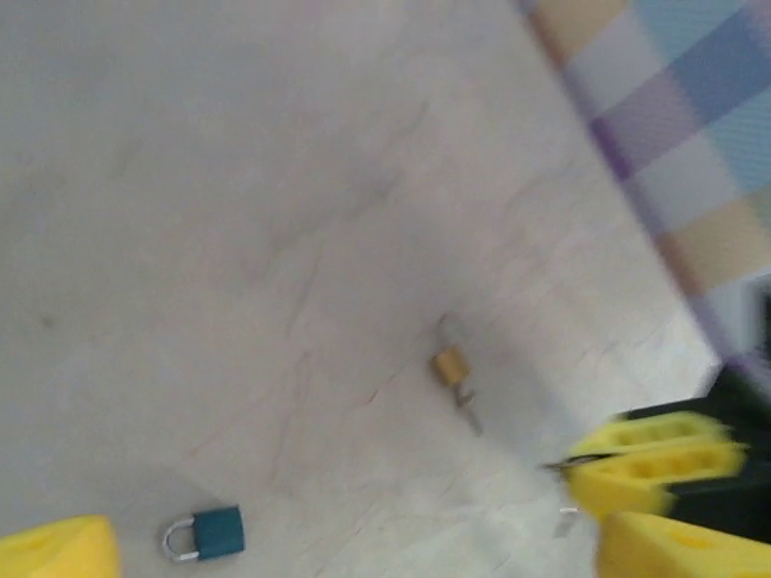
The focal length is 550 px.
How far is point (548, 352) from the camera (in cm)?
47.9
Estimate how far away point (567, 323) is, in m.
0.51
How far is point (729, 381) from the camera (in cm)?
25.1
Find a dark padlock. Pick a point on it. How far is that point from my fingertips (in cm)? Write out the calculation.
Where the fingertips would meet: at (355, 544), depth ≈ 9.3 cm
Dark padlock: at (217, 529), depth ≈ 28.6 cm
Ahead = object depth − fingertip depth = 28.6 − 9.3 = 19.3 cm
Right of the fingertips ≈ -7.1 cm
Down from the fingertips ≈ 6.6 cm
Straight-line distance = √(ahead² + right² + down²) = √(19.3² + (-7.1)² + 6.6²) = 21.6 cm
